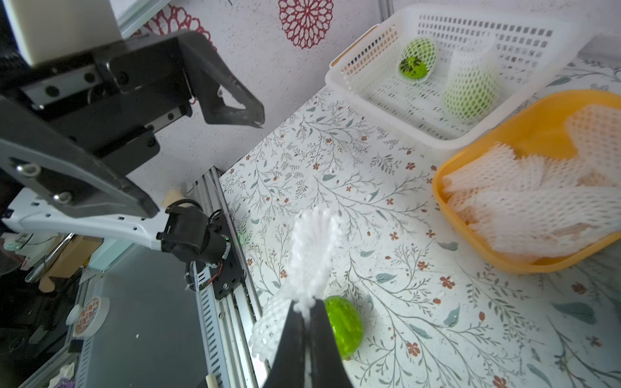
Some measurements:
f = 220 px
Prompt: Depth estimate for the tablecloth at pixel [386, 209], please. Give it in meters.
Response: 0.399 m

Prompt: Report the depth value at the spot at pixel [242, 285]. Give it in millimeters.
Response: 452 mm

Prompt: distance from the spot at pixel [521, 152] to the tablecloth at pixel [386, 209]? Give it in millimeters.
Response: 219 mm

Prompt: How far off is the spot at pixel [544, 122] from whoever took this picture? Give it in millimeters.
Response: 326 mm

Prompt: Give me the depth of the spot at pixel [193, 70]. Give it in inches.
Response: 6.3 in

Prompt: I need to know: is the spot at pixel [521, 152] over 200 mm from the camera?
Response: yes

